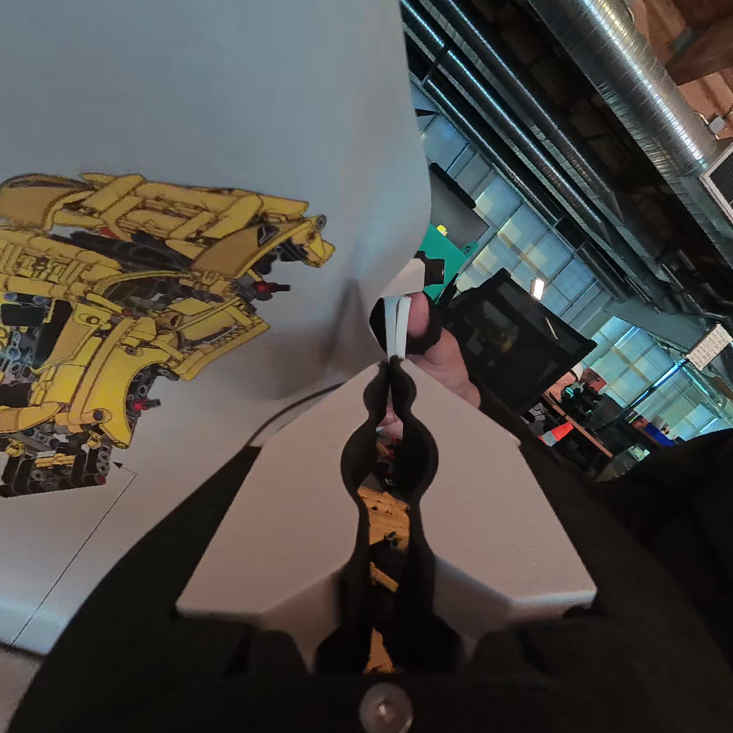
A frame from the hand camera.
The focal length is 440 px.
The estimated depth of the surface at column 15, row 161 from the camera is 12.2 cm.
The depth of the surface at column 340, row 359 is 18.0 cm.
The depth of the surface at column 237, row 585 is 6.6 cm.
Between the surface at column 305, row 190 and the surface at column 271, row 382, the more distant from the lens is the surface at column 271, row 382.
